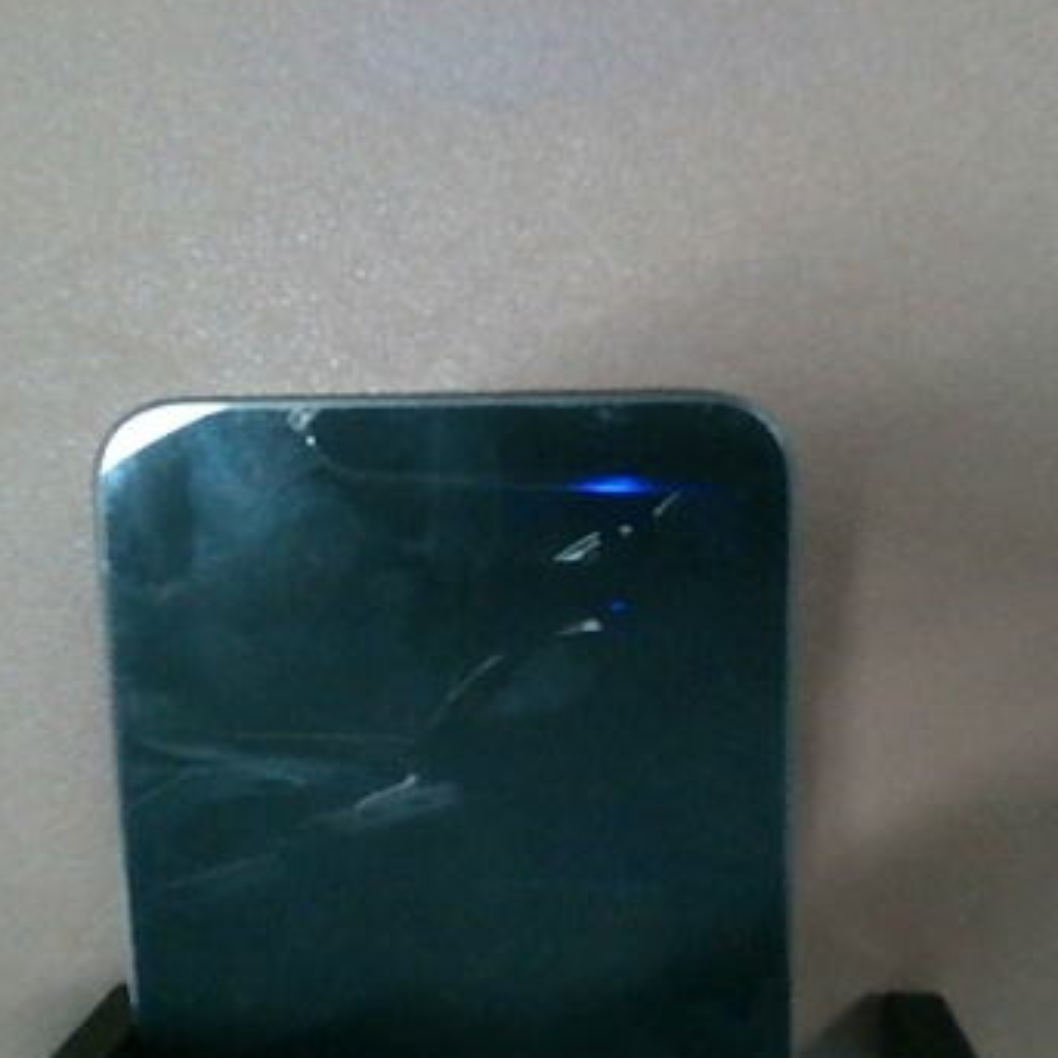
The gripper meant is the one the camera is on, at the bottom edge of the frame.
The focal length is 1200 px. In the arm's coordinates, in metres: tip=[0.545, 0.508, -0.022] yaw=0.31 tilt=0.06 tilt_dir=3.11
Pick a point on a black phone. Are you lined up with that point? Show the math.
Black phone: at (453, 768)
Spot straight below the gripper: (541, 1022)
Gap right in the image ≈ -0.005 m
Gap up in the image ≈ 0.044 m
Image right, in the arm's axes = (cos(yaw), sin(yaw)) = (cos(0.31), sin(0.31)) = (0.952, 0.305)
Image up, in the arm's axes = (-sin(yaw), cos(yaw)) = (-0.305, 0.952)
Move = gap right · image right + gap up · image up = -0.005 · (0.952, 0.305) + 0.044 · (-0.305, 0.952) = (-0.018, 0.040) m
Goal = tip + move = (0.545, 0.508) + (-0.018, 0.040) = (0.527, 0.548) m
Distance to move = √((-0.018)² + 0.040²) = 0.044 m
Lined up (within 0.02 m)? 0.044 ≥ 0.02, so no
